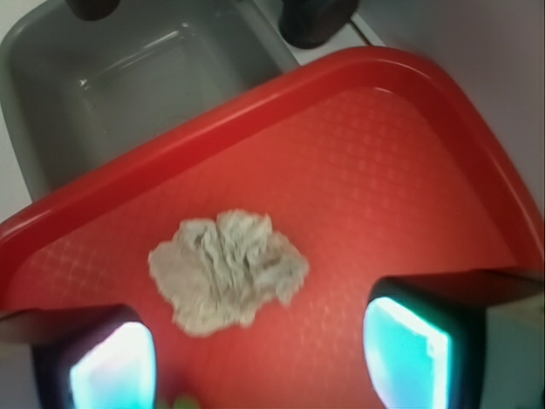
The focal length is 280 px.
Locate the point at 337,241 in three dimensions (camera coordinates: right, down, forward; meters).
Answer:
(0.039, 0.016, 0.140)

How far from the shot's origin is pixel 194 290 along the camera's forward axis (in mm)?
123

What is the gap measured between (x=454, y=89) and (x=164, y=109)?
0.181 meters

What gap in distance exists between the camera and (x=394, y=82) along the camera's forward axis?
15.1cm

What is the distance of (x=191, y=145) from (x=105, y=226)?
60 millimetres

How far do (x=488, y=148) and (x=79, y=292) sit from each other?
0.718 feet

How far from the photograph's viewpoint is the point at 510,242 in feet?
0.452

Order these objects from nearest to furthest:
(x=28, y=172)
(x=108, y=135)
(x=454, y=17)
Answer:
(x=454, y=17) < (x=28, y=172) < (x=108, y=135)

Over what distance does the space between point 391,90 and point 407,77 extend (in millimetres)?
10

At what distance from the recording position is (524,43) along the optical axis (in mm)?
105

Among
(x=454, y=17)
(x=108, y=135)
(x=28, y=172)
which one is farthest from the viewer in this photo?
(x=108, y=135)

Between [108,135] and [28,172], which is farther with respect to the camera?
[108,135]

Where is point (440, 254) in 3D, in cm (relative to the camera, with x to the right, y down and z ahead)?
(9.2, 2.3, 13.9)

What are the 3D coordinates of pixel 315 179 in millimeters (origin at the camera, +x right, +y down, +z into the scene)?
(29, -15, 146)

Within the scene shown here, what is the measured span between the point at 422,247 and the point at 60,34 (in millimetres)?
276

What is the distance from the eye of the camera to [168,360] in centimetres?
12.9

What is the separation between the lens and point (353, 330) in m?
0.132

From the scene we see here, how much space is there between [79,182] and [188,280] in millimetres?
70

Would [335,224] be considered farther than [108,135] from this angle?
No

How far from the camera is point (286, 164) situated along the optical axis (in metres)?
0.147

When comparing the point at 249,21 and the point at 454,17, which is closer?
the point at 454,17

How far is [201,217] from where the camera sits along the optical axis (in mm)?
142

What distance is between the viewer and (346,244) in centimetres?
14.0
